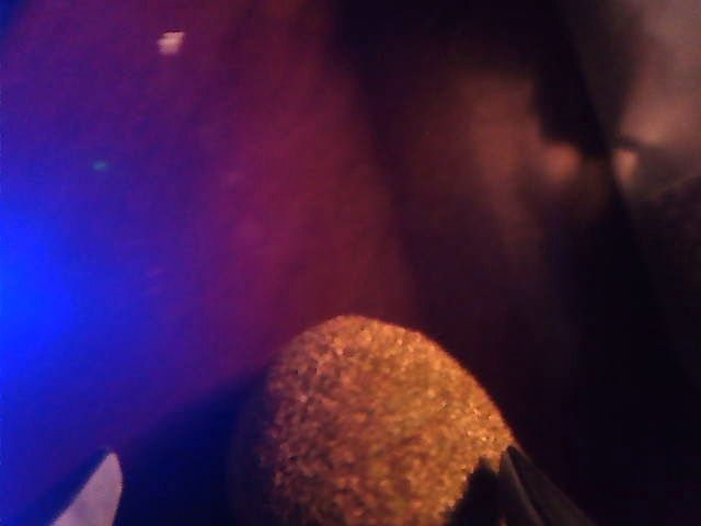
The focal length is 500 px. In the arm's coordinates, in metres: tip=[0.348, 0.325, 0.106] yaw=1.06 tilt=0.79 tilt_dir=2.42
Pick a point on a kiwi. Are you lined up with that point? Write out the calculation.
Kiwi: at (372, 427)
Where the gripper would land if lowered vertically: (307, 451)
Offset right in the image ≈ 0.013 m
Offset up in the image ≈ 0.005 m
Image right, in the arm's axes = (cos(yaw), sin(yaw)) = (cos(1.06), sin(1.06)) = (0.489, 0.872)
Image up, in the arm's axes = (-sin(yaw), cos(yaw)) = (-0.872, 0.489)
Move = offset right × image right + offset up × image up = 0.013 × (0.489, 0.872) + 0.005 × (-0.872, 0.489) = (0.002, 0.014) m
Goal = tip + move = (0.348, 0.325) + (0.002, 0.014) = (0.350, 0.339) m
Length of the move = √(0.002² + 0.014²) = 0.014 m
Lined up (within 0.02 m)? 0.014 < 0.02, so yes
